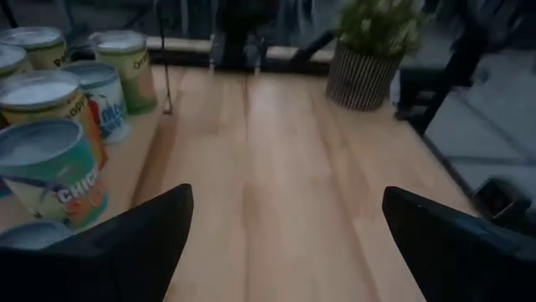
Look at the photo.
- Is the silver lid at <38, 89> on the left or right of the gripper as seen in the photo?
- Left.
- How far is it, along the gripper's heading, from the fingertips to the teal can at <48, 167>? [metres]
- 0.091 metres.
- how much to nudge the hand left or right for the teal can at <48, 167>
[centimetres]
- Left by 17.8 centimetres.
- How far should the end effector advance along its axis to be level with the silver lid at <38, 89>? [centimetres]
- 15.1 centimetres.
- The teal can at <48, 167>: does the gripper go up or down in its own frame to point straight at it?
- Down.
